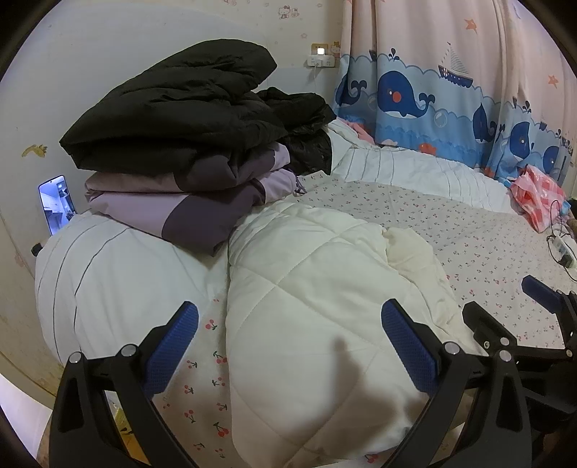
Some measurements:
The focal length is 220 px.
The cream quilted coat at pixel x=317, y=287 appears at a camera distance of 7 in.
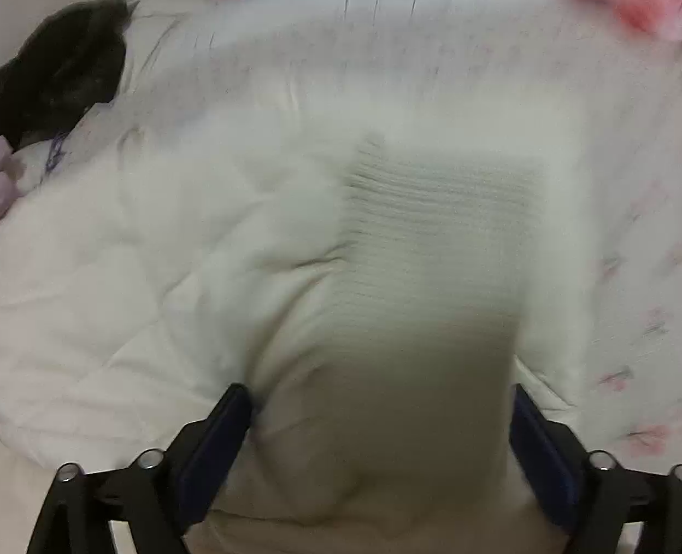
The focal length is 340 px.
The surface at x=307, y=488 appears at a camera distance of 4 in.
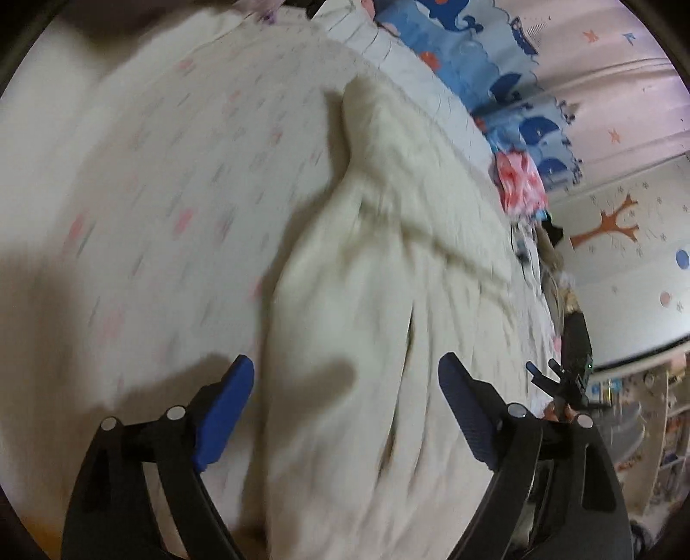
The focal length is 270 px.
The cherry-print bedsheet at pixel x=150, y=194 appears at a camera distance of 4 in.
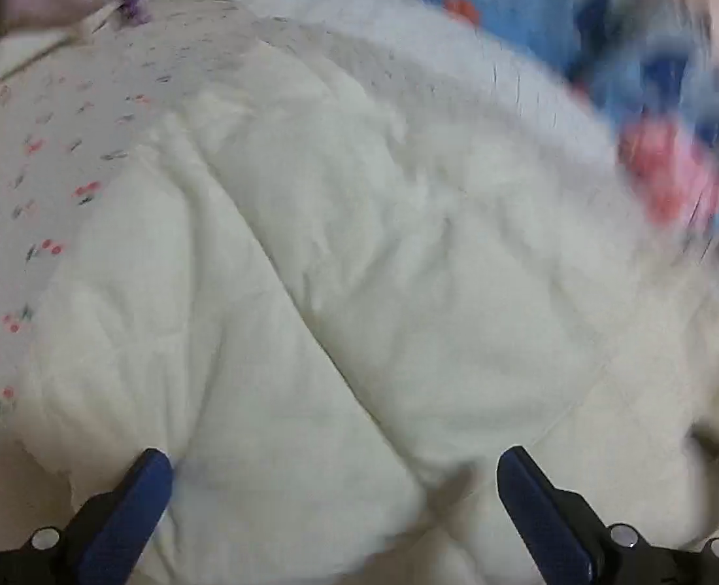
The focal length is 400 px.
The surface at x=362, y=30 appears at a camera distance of 20 in.
